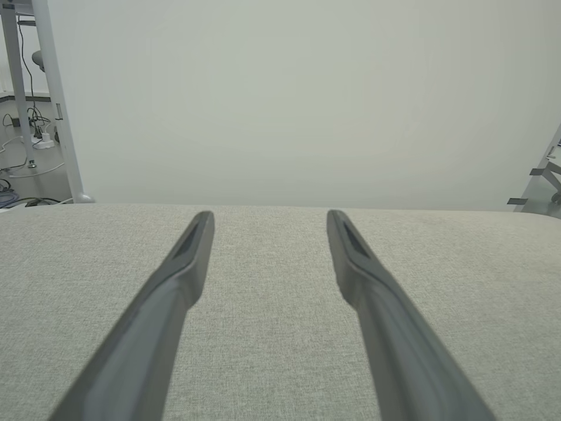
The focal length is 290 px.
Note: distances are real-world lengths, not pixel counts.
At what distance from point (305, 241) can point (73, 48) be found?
56.5cm

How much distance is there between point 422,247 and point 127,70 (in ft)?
1.990

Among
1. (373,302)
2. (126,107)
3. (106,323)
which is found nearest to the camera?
(373,302)

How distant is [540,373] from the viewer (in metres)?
0.253

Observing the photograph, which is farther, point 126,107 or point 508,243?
point 126,107

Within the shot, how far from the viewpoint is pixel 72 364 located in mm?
203

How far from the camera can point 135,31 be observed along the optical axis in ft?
1.626

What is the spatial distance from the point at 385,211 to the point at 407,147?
266 mm

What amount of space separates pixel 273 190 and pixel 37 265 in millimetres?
505

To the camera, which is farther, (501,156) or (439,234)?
(501,156)

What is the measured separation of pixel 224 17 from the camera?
19.90 inches

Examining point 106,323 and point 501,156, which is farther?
point 501,156

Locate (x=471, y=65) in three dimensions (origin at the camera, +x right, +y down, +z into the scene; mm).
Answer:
(407, -308, 614)

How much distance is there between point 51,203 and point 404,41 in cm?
123.3

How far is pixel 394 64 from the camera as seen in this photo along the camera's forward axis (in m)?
0.591

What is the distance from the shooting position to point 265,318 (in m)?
0.262

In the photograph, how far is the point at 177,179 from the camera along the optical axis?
2.173ft

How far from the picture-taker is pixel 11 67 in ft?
3.334

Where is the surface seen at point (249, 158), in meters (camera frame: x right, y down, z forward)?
(-0.072, -0.123, 0.658)

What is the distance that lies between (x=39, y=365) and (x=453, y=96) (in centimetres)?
81.1

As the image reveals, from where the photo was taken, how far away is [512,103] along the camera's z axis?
67.3cm

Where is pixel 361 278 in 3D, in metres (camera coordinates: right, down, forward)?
(0.022, 0.018, 0.080)

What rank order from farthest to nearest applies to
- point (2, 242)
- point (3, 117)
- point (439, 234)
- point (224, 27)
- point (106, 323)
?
point (3, 117)
point (224, 27)
point (439, 234)
point (2, 242)
point (106, 323)
